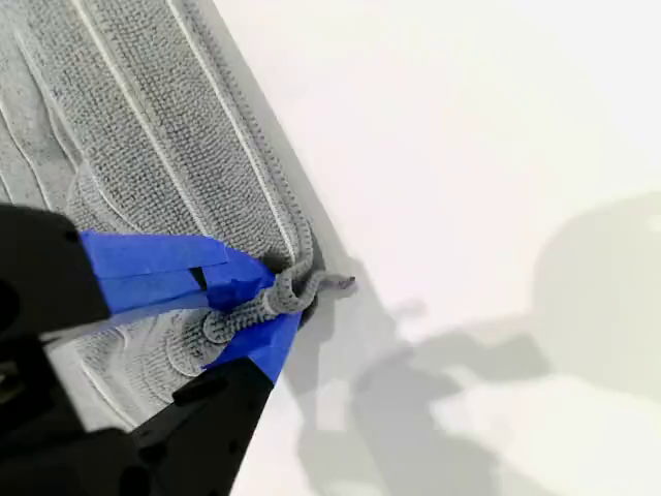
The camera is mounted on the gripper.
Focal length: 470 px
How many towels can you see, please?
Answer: Just one towel.
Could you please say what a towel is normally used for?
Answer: Drying or wiping things.
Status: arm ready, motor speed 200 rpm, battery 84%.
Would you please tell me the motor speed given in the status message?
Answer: The motor speed is 200 rpm.
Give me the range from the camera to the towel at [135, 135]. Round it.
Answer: The towel at [135, 135] has a depth from the camera of 0.14m.
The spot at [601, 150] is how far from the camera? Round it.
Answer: Looking through the camera, the spot at [601, 150] is about 0.11m away.
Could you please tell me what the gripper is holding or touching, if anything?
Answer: The gripper is pinching the corner of a grey towel.
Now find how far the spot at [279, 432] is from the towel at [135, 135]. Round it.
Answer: As the crow flies, the towel at [135, 135] to the spot at [279, 432] is 0.12m.
